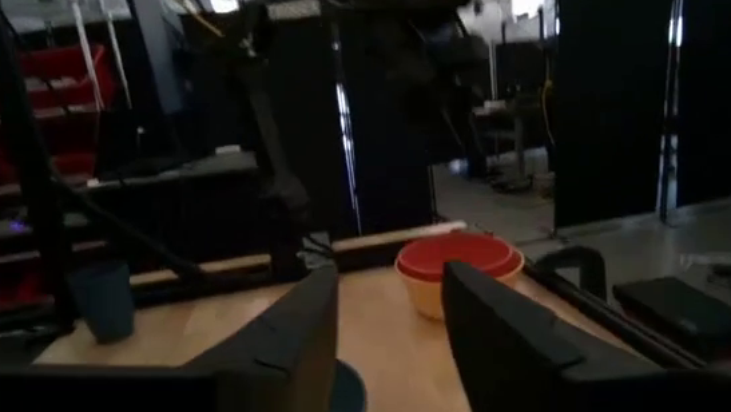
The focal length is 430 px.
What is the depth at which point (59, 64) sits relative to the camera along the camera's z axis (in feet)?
6.788

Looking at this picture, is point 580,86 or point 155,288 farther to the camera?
point 580,86

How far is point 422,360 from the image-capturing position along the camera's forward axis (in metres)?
0.487

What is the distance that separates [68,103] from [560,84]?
3.102 m

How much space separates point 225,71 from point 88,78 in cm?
177.8

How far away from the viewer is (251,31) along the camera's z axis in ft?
2.150

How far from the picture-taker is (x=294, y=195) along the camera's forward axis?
72.4 cm

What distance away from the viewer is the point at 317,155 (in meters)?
2.738

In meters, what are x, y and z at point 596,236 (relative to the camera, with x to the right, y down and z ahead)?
(1.743, 0.228, 3.330)

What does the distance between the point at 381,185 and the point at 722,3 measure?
2.677 meters

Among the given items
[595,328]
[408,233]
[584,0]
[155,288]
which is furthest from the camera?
[584,0]

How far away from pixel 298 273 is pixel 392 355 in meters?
0.309

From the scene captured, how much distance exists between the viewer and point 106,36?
87.61 inches

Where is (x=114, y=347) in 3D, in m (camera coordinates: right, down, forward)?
(-0.358, 0.201, 0.597)

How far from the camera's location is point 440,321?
22.32 inches

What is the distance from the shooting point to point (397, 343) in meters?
0.527

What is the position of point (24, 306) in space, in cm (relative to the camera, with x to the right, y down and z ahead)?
(-60.0, 17.8, 72.9)

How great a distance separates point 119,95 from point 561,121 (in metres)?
2.945

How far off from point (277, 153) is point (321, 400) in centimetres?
66.7

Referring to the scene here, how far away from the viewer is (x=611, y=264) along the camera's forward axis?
109.72 inches

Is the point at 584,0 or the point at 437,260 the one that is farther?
the point at 584,0

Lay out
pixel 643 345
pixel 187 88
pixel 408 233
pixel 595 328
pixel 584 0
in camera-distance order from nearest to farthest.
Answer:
pixel 643 345
pixel 595 328
pixel 408 233
pixel 187 88
pixel 584 0
